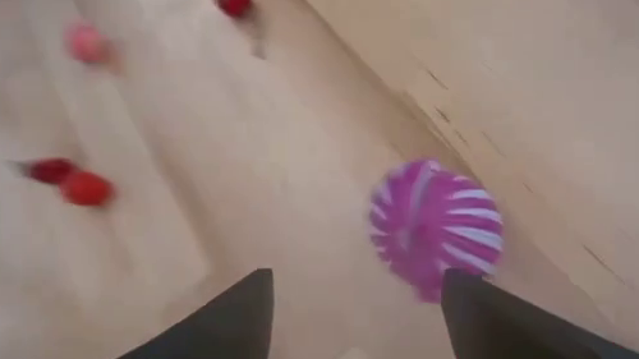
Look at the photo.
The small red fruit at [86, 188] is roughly 2cm across.
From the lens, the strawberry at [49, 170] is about 29cm away.
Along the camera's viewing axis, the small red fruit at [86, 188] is 27cm out.
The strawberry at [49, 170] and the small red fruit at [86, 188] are 5cm apart.
